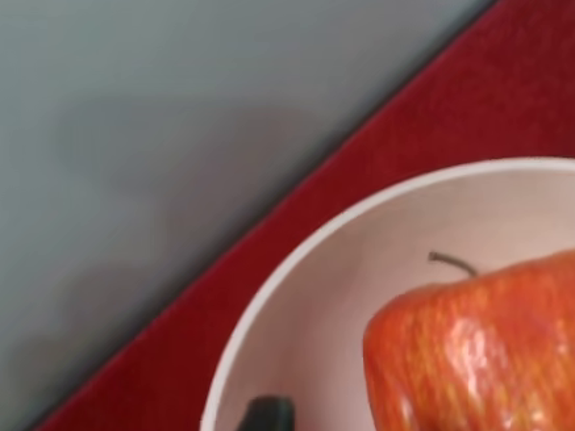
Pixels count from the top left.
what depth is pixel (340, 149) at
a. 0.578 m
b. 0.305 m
b
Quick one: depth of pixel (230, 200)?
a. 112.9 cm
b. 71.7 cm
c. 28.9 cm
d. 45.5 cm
c
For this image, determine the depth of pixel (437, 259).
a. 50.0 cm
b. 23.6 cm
b
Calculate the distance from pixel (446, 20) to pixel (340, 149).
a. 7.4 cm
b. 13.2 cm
a
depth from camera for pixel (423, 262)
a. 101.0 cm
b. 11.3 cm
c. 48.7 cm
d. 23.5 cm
d
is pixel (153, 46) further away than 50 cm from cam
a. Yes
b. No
b
